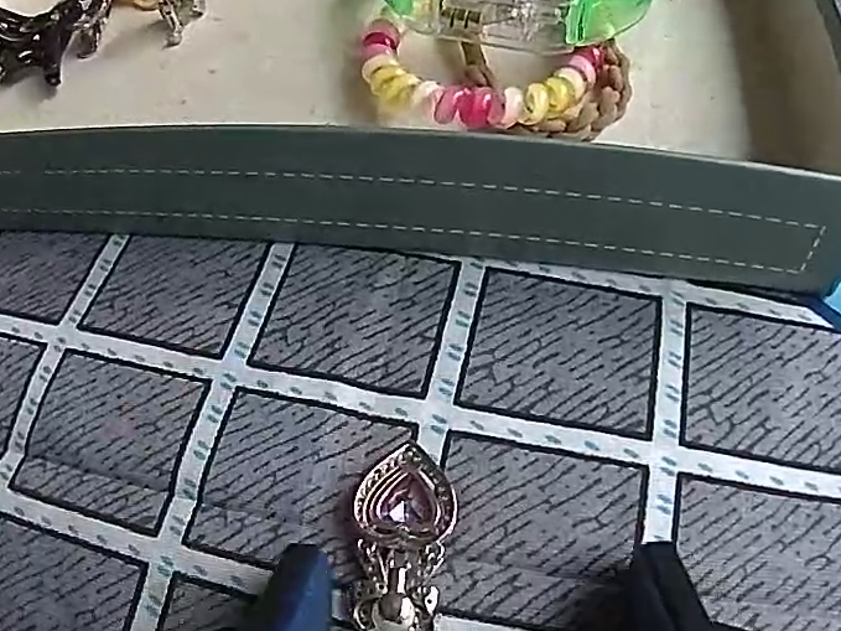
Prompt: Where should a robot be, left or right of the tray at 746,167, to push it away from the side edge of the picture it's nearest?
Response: Right.

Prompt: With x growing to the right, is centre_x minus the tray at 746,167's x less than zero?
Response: Yes.

